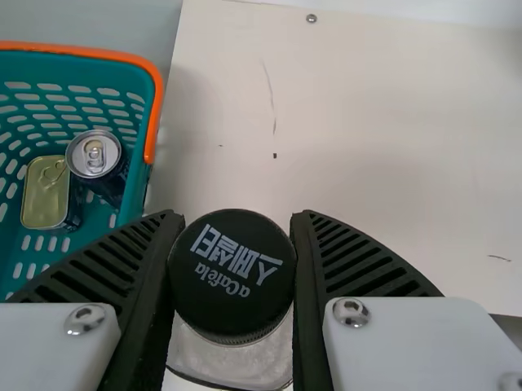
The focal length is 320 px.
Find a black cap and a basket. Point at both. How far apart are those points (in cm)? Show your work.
Black cap: at (232, 258), depth: about 9.4 cm
Basket: at (60, 91), depth: about 36.9 cm
Offset in the image plane: about 26.4 cm
Depth offset = 36.9 - 9.4 = 27.5 cm
Total distance = sqrt(offset in the image plane^2 + depth offset^2) = sqrt(26.4^2 + 27.5^2) = 38.1 cm
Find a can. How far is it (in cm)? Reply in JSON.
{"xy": [51, 199], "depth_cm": 40.4}
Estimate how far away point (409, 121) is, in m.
0.375
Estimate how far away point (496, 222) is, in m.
0.339
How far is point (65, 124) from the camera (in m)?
0.422
